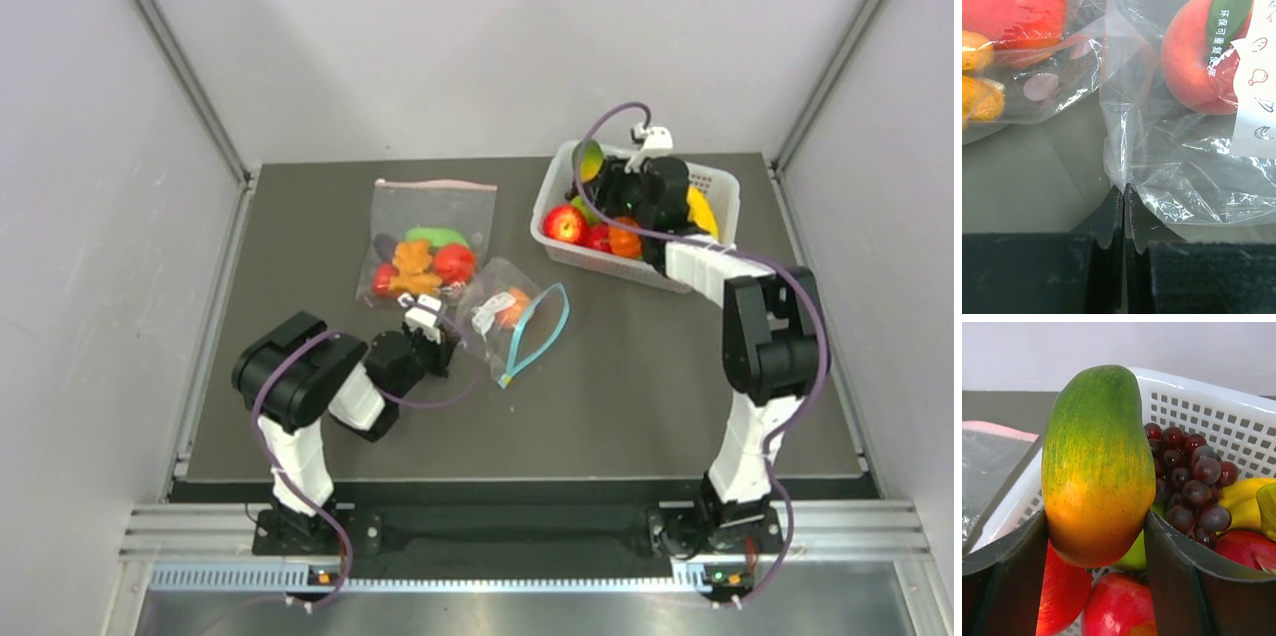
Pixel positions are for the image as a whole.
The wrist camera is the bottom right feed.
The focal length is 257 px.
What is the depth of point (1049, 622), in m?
0.170
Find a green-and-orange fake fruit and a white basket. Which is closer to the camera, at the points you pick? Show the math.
Green-and-orange fake fruit: at (1097, 459), depth ≈ 11.5 cm
White basket: at (1234, 420), depth ≈ 21.5 cm
Compare the depths: 11.5 < 21.5
Closer to the camera: green-and-orange fake fruit
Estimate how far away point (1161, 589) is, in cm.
10.4
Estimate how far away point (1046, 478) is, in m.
0.125
